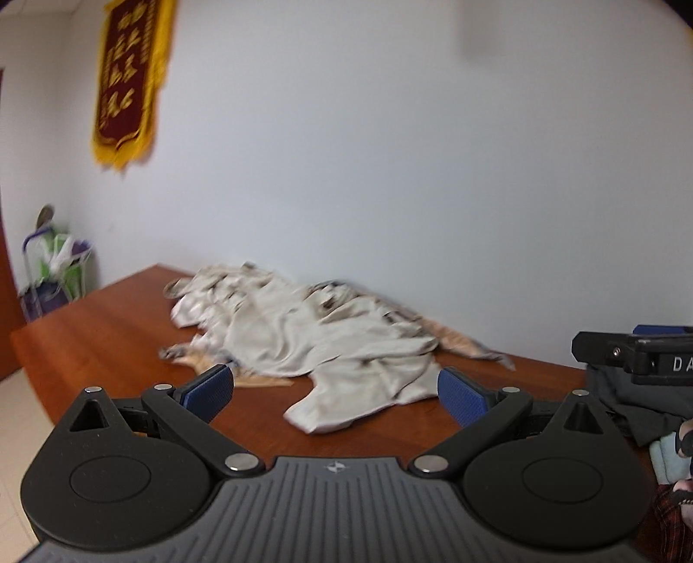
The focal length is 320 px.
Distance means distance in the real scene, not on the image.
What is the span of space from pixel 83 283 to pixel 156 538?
2.116 metres

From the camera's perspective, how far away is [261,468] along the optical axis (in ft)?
0.195

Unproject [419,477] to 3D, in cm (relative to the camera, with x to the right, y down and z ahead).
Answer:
(1.7, 3.9, 5.7)

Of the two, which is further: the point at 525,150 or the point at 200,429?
the point at 525,150

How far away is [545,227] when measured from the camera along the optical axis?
555 mm

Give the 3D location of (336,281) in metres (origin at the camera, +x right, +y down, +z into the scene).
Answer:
(-0.008, -0.019, 0.801)

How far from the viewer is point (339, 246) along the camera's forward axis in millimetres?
781

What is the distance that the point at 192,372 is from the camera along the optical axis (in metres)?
0.593

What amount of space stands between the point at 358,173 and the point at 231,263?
0.503 m

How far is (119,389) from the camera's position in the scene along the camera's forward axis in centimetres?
51.8

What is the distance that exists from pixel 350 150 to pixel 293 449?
24.12 inches

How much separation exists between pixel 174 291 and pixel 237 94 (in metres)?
0.594

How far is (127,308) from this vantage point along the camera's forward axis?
2.679ft

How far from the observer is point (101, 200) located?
126.4 cm

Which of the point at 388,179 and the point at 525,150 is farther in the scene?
the point at 388,179

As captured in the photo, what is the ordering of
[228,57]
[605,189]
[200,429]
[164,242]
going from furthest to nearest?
[164,242] > [228,57] > [605,189] > [200,429]

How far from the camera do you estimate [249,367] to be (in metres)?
0.605

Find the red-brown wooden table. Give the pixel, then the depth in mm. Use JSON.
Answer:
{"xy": [108, 329], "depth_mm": 703}
